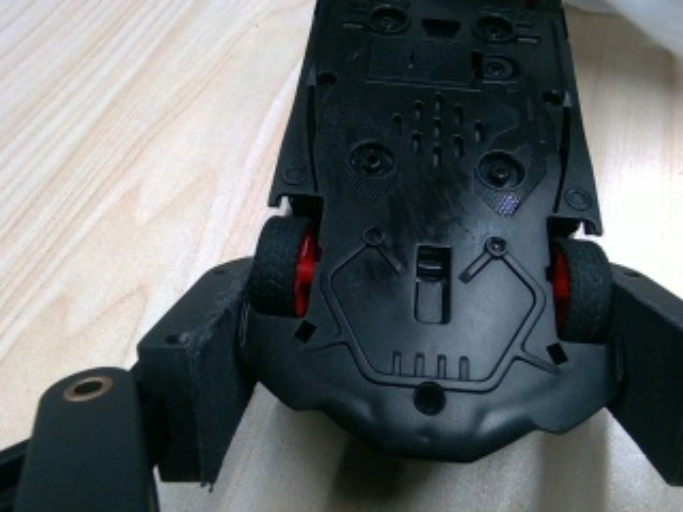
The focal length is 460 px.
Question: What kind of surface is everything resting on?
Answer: It's a light surface with a pale wood grain.

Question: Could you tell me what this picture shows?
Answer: It shows the black plastic underside of what looks like a toy car, with red-hubbed wheels, between two dark gripper jaws above a pale wood-grain surface.

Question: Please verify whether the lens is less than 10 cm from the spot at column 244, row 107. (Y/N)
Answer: N

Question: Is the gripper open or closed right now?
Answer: The gripper is open, with its two dark jaws spread wide apart.

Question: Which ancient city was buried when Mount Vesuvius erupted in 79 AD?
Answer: The Roman city of Pompeii was buried by that eruption, along with nearby Herculaneum.

